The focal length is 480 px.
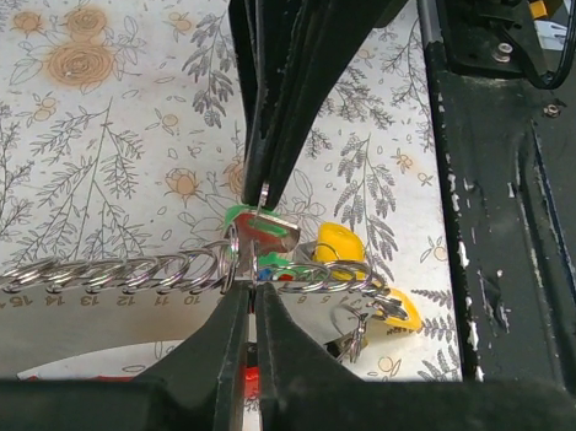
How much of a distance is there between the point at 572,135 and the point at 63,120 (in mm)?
325

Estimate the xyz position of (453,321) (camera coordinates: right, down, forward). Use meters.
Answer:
(0.085, 0.055, 0.249)

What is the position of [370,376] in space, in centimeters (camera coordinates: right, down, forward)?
(3.9, 7.7, 22.9)

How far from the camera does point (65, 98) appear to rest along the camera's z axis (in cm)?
29.0

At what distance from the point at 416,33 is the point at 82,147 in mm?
254

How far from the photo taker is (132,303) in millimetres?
146

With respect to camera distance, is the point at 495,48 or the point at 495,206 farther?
the point at 495,48

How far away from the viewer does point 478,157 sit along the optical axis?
1.011ft

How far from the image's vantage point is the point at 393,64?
0.34 meters

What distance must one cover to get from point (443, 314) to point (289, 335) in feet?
0.57

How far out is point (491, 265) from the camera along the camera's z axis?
269mm

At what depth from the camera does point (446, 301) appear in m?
0.25

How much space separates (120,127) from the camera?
0.28m

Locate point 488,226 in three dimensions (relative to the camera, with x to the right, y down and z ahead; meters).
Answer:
(0.116, 0.007, 0.282)

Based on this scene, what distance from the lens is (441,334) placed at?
24.5cm

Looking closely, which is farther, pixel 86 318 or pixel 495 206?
pixel 495 206

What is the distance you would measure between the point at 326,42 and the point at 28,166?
20.6 centimetres

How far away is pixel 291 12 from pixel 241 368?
0.09 m

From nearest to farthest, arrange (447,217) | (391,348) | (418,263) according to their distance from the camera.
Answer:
(391,348)
(418,263)
(447,217)

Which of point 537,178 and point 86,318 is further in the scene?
point 537,178

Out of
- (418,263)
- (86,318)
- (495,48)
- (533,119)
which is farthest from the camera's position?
(495,48)

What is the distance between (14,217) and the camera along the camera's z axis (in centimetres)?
24.5

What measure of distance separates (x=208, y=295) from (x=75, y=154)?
0.17 meters
